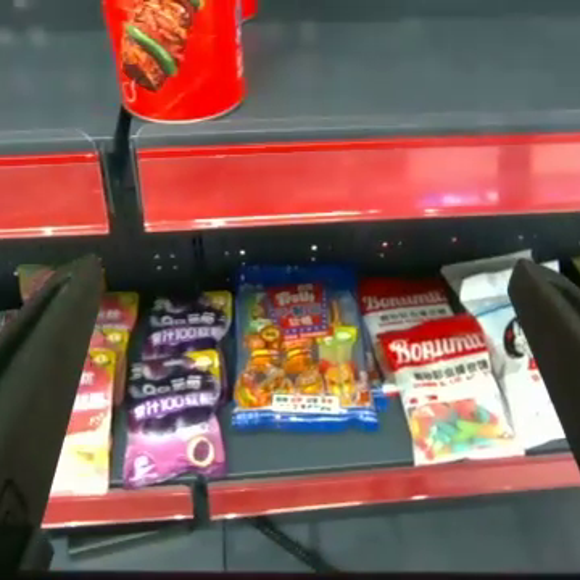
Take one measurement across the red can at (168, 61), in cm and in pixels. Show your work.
Physical size ≈ 5.9 cm
Endpoints: (116, 61), (242, 61)
Size in pixels = 242 − 116 = 126 px
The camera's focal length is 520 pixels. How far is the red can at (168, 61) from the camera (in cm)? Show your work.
Depth = focal length × physical size ÷ size in pixels = 520 × 5.9 ÷ 126 = 24.3 cm
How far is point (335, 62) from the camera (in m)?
0.30
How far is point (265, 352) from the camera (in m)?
0.61
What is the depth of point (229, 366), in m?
0.63
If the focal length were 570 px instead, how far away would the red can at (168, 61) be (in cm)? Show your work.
Depth = focal length × physical size ÷ size in pixels = 570 × 5.9 ÷ 126 = 26.7 cm
